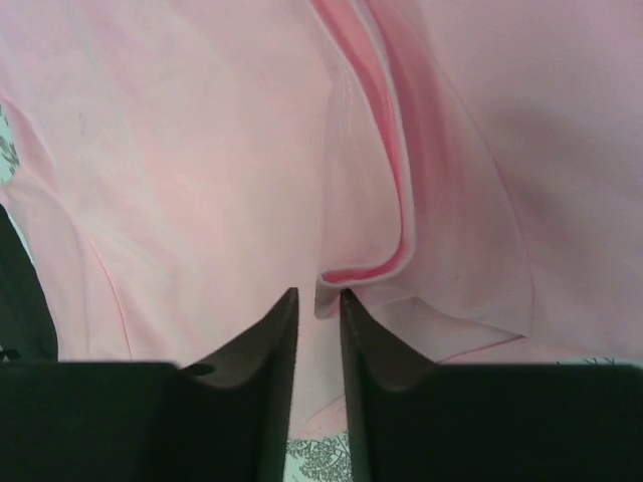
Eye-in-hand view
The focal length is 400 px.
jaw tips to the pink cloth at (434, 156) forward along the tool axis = 4.2 cm
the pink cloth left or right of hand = Right
